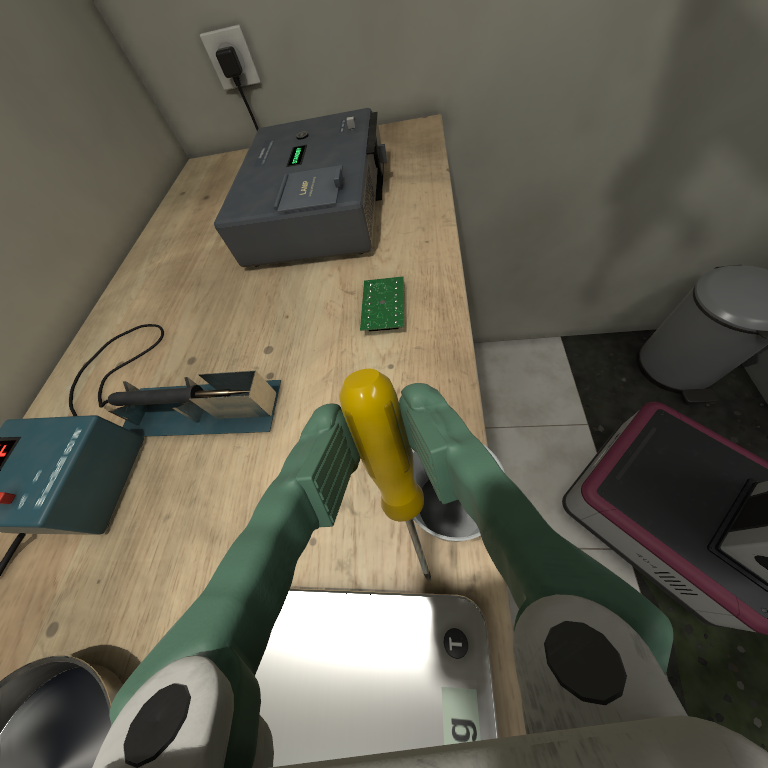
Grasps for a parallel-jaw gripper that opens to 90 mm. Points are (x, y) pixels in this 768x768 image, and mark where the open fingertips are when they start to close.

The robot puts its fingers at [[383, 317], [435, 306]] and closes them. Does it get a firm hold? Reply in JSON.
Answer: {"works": false, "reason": "finger_hits_object"}

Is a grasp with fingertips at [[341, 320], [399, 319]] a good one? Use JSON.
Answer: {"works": false, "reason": "finger_hits_object"}

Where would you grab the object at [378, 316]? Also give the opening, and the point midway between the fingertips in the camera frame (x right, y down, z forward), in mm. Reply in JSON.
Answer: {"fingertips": [[356, 311], [412, 306]], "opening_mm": 77, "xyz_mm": [0, -102, 442]}

